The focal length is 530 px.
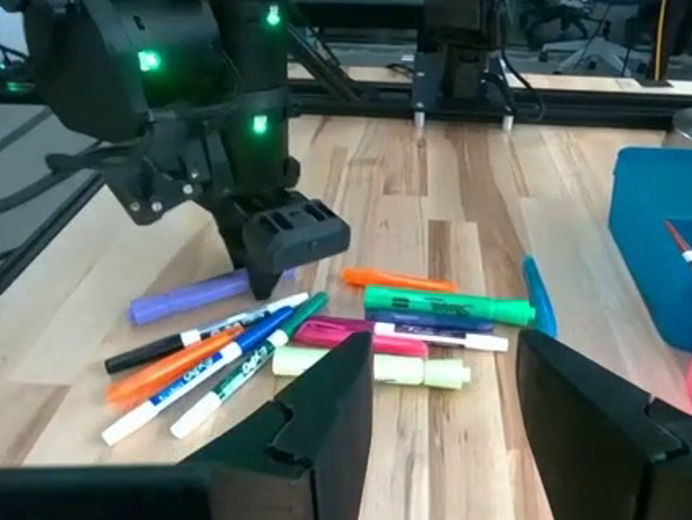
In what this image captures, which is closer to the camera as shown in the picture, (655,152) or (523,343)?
(523,343)

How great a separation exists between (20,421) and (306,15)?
32.28 inches

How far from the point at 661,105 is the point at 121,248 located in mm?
650

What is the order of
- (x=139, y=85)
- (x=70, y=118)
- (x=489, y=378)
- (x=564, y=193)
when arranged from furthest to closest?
(x=564, y=193) > (x=489, y=378) > (x=70, y=118) > (x=139, y=85)

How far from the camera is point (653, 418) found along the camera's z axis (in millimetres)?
64

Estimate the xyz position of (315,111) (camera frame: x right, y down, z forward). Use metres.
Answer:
(-0.037, -0.185, 0.667)

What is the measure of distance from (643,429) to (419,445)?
0.818 feet

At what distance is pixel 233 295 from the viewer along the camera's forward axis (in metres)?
0.405

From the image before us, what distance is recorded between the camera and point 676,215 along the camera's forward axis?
18.08 inches

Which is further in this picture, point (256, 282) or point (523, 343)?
point (256, 282)

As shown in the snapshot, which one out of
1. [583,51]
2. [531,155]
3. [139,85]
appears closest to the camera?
[139,85]

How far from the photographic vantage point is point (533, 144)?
0.591 m

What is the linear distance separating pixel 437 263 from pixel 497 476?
0.187 meters

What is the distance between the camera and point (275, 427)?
2.66 inches

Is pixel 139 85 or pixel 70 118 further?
pixel 70 118

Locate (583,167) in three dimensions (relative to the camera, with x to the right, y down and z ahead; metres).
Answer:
(0.258, -0.101, 0.546)

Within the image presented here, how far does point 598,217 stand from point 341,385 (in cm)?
45.9

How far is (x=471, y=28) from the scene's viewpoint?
56.5 cm

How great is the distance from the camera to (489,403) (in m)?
0.316

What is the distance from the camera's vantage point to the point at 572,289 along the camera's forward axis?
39.4 centimetres

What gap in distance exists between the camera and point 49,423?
324 millimetres

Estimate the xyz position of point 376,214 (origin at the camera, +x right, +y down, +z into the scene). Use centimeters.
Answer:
(3.0, -4.2, 48.6)

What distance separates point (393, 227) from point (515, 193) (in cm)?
13.6
